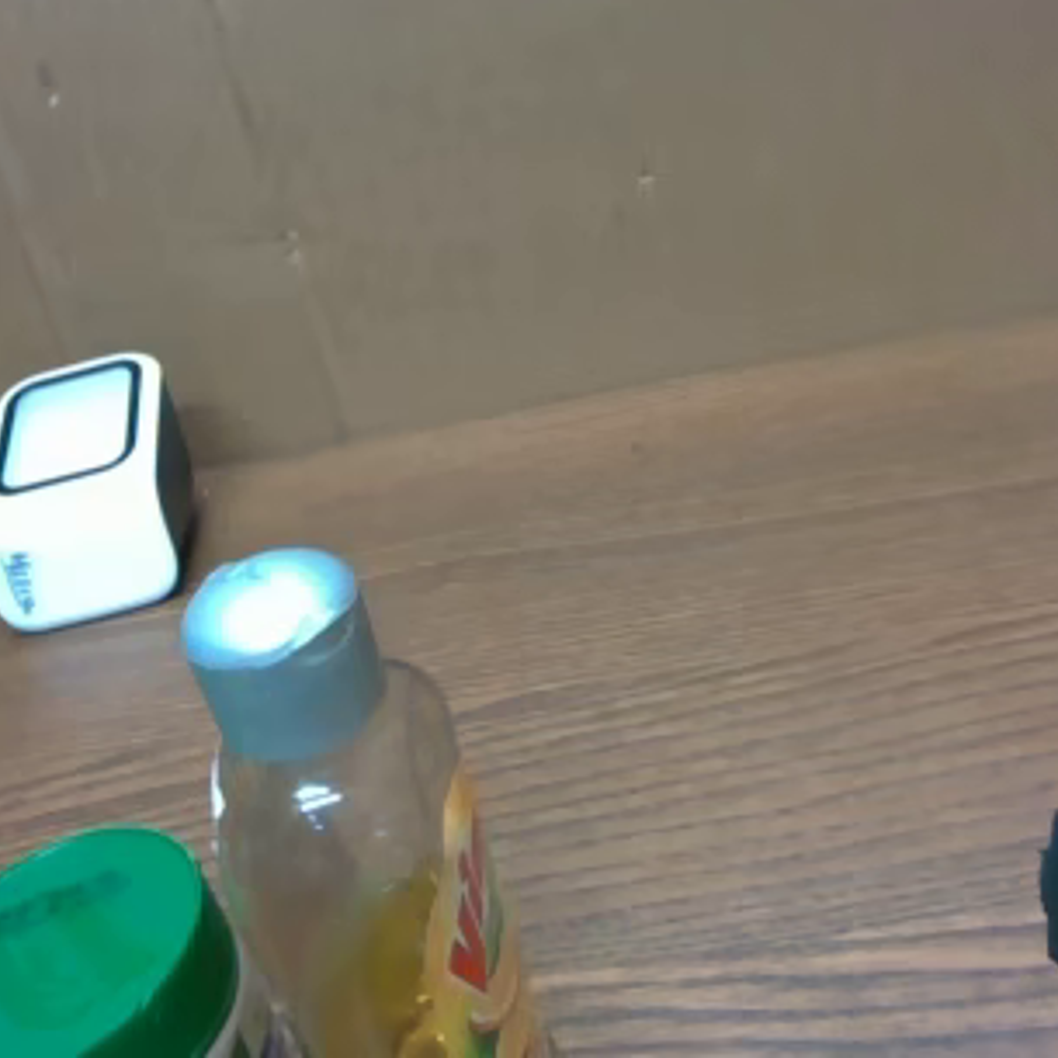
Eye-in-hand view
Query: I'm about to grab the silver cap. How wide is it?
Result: 2.9 cm
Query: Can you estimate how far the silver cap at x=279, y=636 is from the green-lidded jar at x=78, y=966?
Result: About 10.7 cm apart.
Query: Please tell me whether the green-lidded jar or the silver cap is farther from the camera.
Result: the green-lidded jar
